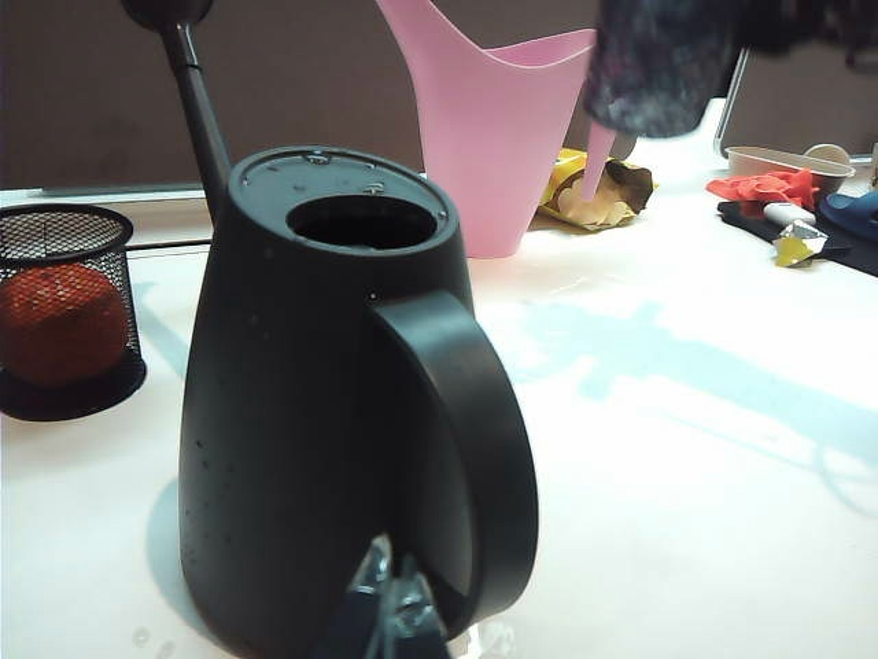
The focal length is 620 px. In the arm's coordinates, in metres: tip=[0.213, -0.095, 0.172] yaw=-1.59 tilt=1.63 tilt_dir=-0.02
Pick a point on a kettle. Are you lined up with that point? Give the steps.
Kettle: pixel (343, 413)
Where the gripper would land, going straight down: below the picture
Gap right in the picture: about -0.023 m
Gap up in the picture: about 0.095 m
Picture right, in the arm's axes = (cos(yaw), sin(yaw)) = (cos(-1.59), sin(-1.59)) = (-0.019, -1.000)
Picture up, in the arm's axes = (-sin(yaw), cos(yaw)) = (1.000, -0.019)
Move = gap right * picture right + gap up * picture up = -0.023 * (-0.019, -1.000) + 0.095 * (1.000, -0.019) = (0.095, 0.021) m
New position = tip + move = (0.213, -0.095) + (0.095, 0.021) = (0.308, -0.074) m
Distance to move = sqrt(0.095^2 + 0.021^2) = 0.097 m
Lined up (within 0.02 m)? 0.097 >= 0.02, so no
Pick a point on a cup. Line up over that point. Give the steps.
Cup: pixel (657, 62)
Where the gripper would land, going straight down: below the picture
Gap right in the picture: about 0.112 m
Gap up in the picture: about 0.282 m
Picture right, in the arm's axes = (cos(yaw), sin(yaw)) = (cos(-1.59), sin(-1.59)) = (-0.019, -1.000)
Picture up, in the arm's axes = (-sin(yaw), cos(yaw)) = (1.000, -0.019)
Move = gap right * picture right + gap up * picture up = 0.112 * (-0.019, -1.000) + 0.282 * (1.000, -0.019) = (0.280, -0.117) m
New position = tip + move = (0.213, -0.095) + (0.280, -0.117) = (0.493, -0.212) m
Distance to move = sqrt(0.280^2 + (-0.117)^2) = 0.303 m
Lined up already (within 0.02 m)? 0.303 >= 0.02, so no
